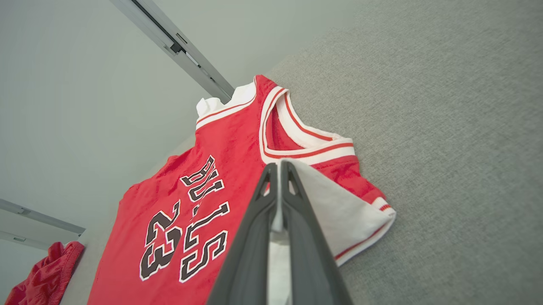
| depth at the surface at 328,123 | 8.5 in |
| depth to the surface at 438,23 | 8.3 in |
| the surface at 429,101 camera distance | 6.6 in |
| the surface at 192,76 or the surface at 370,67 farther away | The surface at 192,76 |
